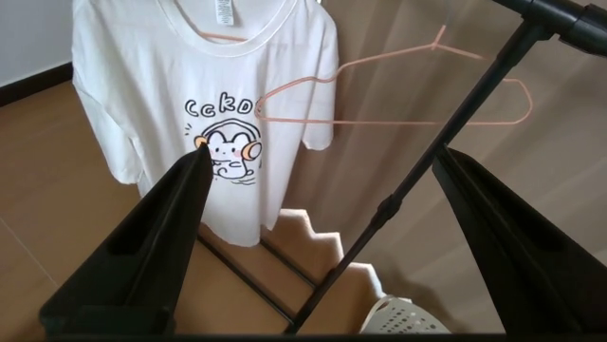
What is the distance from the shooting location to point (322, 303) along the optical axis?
1.24 meters

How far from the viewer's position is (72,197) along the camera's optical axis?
4.290 ft

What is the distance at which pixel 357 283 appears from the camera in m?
1.31

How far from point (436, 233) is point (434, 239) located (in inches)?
1.16

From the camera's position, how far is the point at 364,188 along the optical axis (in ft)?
3.53

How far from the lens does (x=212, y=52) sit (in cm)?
58.2

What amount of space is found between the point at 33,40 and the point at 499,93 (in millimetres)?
1924

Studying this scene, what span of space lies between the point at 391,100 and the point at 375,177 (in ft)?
1.03

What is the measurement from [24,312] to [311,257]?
1046mm

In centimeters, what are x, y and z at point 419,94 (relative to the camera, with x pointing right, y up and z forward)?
(27.9, 17.9, 70.6)

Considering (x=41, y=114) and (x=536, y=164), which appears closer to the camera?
(x=536, y=164)

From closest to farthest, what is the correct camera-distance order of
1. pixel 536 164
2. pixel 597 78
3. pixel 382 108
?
pixel 597 78, pixel 536 164, pixel 382 108

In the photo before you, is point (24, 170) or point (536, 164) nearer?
point (536, 164)

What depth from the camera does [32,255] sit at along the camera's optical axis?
1.14m

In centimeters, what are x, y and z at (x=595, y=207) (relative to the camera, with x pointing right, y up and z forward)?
(56.7, -6.9, 57.4)

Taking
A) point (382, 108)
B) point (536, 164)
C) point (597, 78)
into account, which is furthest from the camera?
point (382, 108)

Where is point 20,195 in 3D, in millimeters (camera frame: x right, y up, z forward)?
(-1166, -99, 1260)

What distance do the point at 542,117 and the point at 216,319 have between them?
1.16 metres

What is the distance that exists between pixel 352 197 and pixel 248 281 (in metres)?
0.54

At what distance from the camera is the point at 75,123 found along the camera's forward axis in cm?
154.4

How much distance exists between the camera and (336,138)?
97.3 centimetres

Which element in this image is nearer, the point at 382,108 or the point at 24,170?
the point at 382,108

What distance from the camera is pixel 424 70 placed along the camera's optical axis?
0.66m
